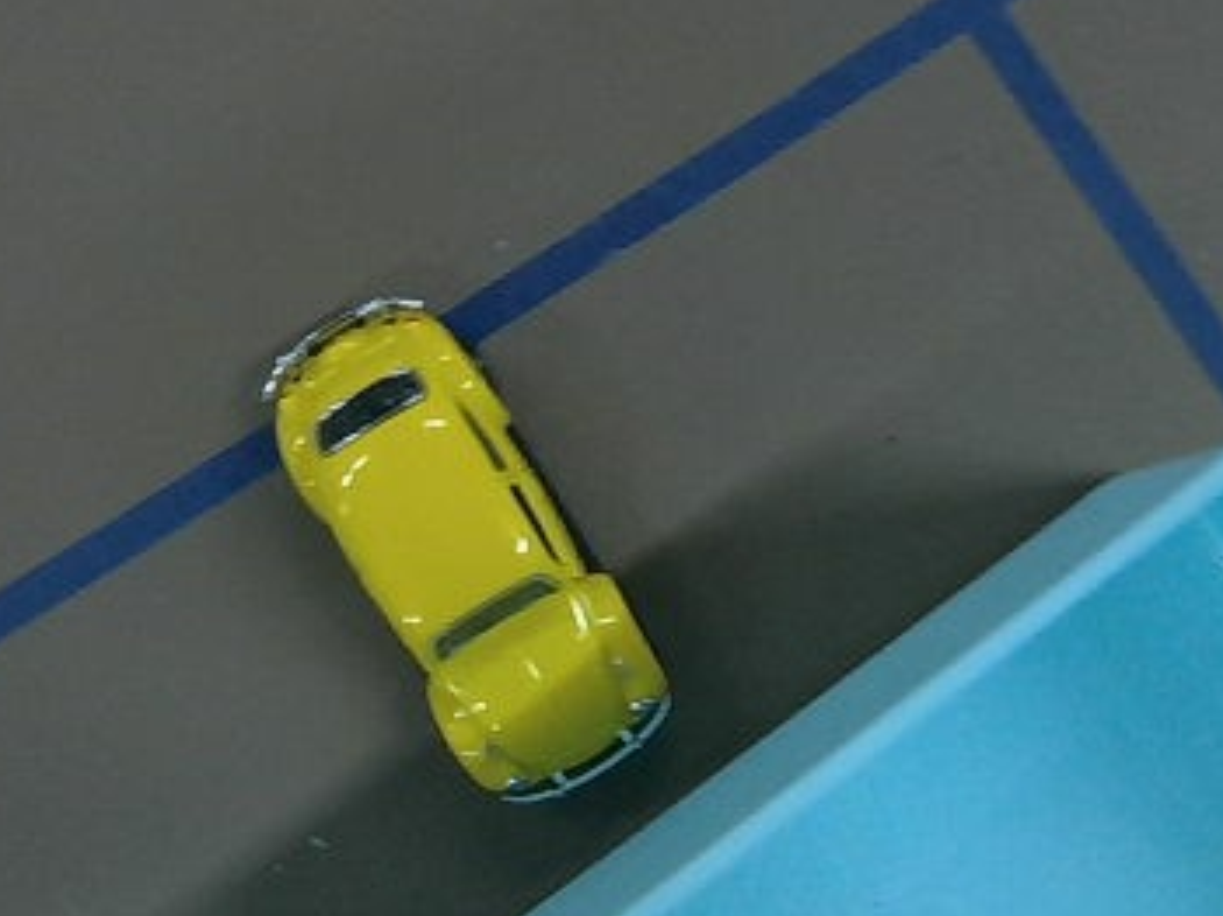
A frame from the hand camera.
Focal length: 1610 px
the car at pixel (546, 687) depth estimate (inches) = 13
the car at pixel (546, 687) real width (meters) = 0.04
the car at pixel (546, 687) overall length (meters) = 0.12
